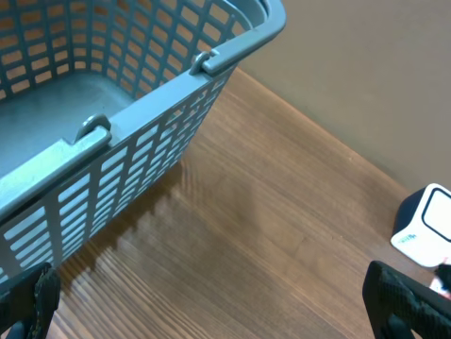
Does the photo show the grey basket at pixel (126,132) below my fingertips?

No.

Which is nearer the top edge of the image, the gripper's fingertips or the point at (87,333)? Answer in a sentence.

The gripper's fingertips are closer to the top edge than the point at (87,333).

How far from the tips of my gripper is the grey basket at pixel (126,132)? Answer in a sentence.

The straight-line distance between the gripper tips and the grey basket at pixel (126,132) is 102 millimetres.

